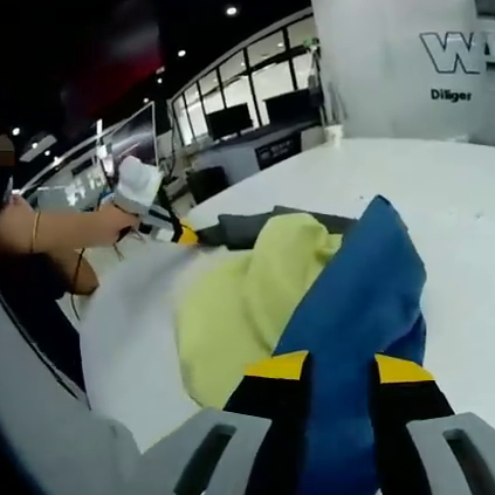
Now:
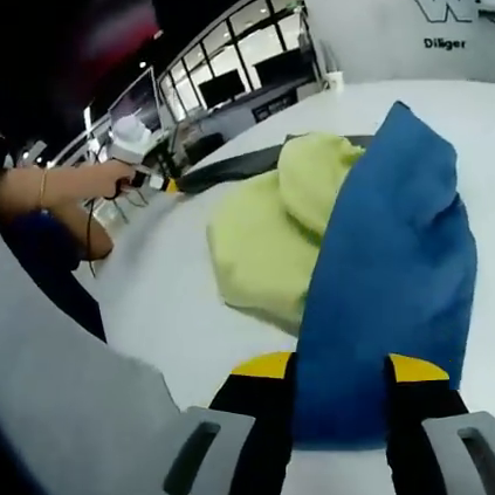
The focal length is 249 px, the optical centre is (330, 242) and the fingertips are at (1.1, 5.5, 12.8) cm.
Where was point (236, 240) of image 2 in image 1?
[201, 335]
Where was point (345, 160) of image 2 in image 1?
[320, 256]
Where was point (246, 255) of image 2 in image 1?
[206, 356]
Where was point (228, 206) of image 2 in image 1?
[202, 290]
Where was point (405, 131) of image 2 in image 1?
[378, 235]
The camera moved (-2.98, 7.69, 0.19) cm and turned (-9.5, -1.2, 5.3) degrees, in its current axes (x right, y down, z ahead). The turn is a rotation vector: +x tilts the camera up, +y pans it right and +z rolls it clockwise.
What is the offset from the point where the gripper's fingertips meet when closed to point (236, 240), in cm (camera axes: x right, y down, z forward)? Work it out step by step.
In image 1: (201, 335)
Lens distortion: too large to triangulate
Depth ≈ 24.7 cm
Right of the camera ≈ -9.8 cm
Down from the camera ≈ -0.2 cm
From the fingertips = (right, down, depth) - fingertips = (-9.8, -0.2, 24.7) - (1.1, 5.5, 12.8) = (-10.9, -5.7, 11.9) cm
Would closing now pinch that exact spot? no
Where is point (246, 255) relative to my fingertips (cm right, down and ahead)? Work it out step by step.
In image 1: (206, 356)
Lens distortion: too large to triangulate
Depth ≈ 23.2 cm
Right of the camera ≈ -8.2 cm
Down from the camera ≈ 1.3 cm
From the fingertips = (right, down, depth) - fingertips = (-8.2, 1.3, 23.2) - (1.1, 5.5, 12.8) = (-9.3, -4.2, 10.4) cm
Would closing now pinch that exact spot? no
